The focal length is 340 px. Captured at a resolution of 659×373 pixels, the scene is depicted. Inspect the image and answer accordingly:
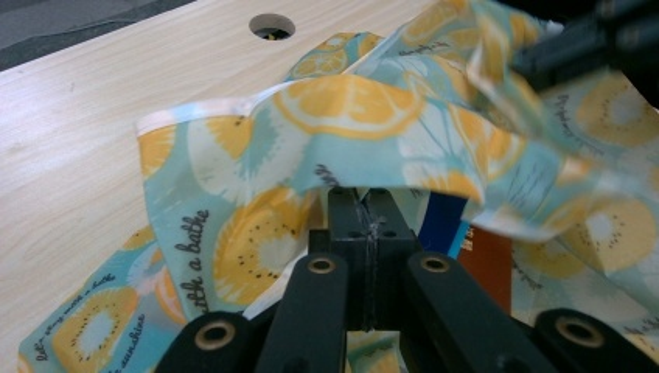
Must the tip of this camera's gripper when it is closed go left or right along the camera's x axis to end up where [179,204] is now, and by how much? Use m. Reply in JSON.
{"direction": "left", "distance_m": 0.061}

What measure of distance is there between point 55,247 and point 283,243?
0.18 m

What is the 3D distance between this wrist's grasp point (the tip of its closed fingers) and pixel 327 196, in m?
0.01

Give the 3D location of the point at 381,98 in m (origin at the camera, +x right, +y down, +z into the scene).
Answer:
(0.017, -0.029, 0.109)

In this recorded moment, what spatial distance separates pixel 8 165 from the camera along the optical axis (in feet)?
0.77

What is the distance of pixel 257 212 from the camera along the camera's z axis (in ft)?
0.41

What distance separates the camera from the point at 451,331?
0.06m

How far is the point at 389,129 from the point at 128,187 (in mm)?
209

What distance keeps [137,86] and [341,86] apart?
0.850 ft

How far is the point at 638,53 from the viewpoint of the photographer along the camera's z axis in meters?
0.15

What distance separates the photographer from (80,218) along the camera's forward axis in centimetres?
22.1

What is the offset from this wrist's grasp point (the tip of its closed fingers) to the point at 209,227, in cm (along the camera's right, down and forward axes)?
(-5.2, 0.7, 0.6)

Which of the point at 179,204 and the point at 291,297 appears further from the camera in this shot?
the point at 179,204

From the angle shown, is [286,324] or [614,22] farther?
[614,22]

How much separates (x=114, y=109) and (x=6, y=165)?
3.13 inches

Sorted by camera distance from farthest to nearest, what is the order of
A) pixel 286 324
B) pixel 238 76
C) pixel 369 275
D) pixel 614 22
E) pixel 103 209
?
pixel 238 76
pixel 103 209
pixel 614 22
pixel 369 275
pixel 286 324

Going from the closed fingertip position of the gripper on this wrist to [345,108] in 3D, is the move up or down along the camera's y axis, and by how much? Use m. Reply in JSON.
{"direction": "up", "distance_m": 0.032}

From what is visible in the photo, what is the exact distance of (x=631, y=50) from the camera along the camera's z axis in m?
0.15

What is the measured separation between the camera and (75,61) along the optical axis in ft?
0.97

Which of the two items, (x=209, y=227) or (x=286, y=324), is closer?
(x=286, y=324)

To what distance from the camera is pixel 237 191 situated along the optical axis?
13.4cm

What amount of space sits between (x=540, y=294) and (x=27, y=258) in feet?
1.03

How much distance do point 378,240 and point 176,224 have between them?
0.236 ft

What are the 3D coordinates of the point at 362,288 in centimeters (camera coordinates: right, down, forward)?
(0.8, 2.5, 8.2)

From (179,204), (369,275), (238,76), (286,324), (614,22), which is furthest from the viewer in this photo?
(238,76)

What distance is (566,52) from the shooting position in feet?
0.53

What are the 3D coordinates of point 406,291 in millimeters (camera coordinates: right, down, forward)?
(17, 23, 73)
